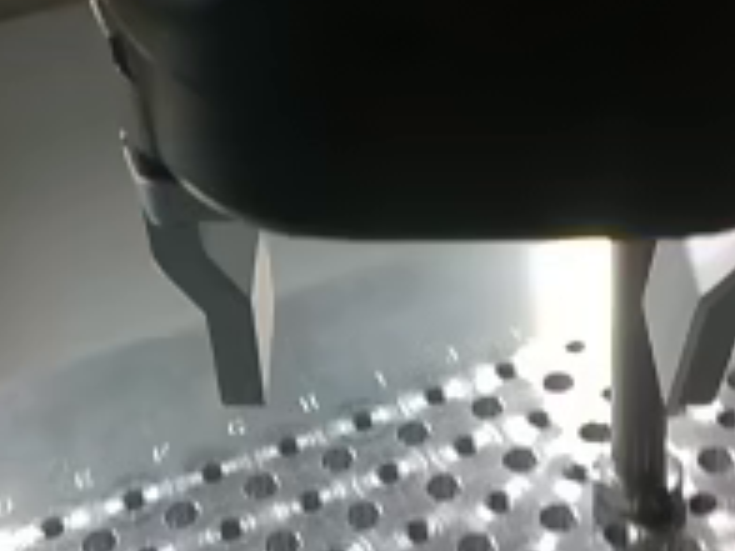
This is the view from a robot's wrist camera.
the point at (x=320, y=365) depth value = 308 mm.
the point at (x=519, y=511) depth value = 258 mm.
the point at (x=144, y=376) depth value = 315 mm.
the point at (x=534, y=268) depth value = 329 mm.
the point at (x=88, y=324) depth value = 1521 mm.
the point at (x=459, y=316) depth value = 316 mm.
